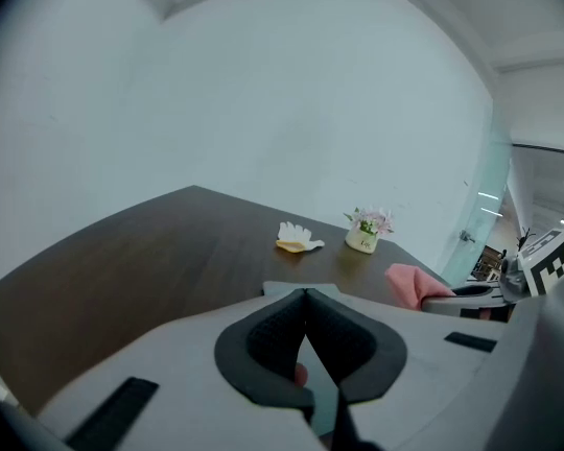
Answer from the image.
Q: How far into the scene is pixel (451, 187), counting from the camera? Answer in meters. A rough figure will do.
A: 0.77 meters
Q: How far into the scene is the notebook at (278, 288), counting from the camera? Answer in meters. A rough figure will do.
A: 0.26 meters
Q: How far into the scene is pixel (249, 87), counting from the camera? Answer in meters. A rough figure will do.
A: 0.57 meters
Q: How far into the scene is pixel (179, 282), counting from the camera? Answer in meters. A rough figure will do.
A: 0.23 meters
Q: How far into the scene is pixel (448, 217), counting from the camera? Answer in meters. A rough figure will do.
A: 0.85 meters
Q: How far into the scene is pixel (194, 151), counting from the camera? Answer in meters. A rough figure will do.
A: 0.66 meters
